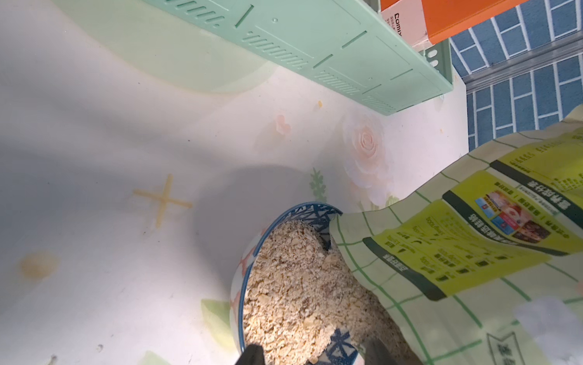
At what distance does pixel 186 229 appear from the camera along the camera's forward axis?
0.177m

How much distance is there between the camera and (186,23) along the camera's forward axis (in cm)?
19.4

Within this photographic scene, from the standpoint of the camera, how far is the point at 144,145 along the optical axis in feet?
0.551

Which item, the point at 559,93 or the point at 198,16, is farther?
the point at 559,93

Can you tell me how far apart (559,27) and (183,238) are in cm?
78.6

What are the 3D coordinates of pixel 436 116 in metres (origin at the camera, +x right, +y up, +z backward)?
(0.284, 0.119, -0.489)

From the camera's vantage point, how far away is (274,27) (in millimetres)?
200

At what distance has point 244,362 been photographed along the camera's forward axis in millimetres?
74

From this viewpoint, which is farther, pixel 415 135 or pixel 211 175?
pixel 415 135

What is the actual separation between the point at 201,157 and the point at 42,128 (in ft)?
0.252

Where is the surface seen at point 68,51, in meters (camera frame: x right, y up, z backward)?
(-0.116, 0.064, -0.152)

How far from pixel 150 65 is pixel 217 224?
0.104 meters

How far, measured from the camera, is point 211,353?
175 mm

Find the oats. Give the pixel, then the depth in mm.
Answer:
(292, 296), 188 mm

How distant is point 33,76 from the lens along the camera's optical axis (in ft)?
0.468

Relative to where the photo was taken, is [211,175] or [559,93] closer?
[211,175]

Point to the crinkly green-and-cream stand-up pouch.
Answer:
[515, 271]

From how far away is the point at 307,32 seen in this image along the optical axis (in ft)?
0.672

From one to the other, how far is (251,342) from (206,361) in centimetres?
12.1
